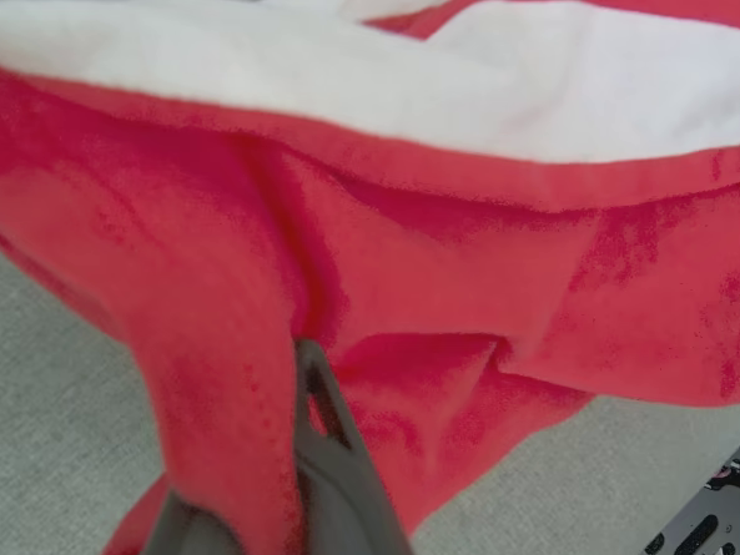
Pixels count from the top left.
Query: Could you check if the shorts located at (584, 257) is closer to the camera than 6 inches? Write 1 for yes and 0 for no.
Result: 0
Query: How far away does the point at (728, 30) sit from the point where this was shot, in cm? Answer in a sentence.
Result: The point at (728, 30) is at a depth of 23.3 centimeters.
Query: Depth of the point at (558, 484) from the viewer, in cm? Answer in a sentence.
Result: The camera is separated from the point at (558, 484) by 24.8 centimeters.
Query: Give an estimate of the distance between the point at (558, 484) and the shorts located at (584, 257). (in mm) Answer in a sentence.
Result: The straight-line distance between the point at (558, 484) and the shorts located at (584, 257) is 89 millimeters.
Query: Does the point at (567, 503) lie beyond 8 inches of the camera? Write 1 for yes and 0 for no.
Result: 1
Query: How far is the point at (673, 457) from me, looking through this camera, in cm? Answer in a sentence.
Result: In camera coordinates, the point at (673, 457) has a depth of 26.8 centimeters.
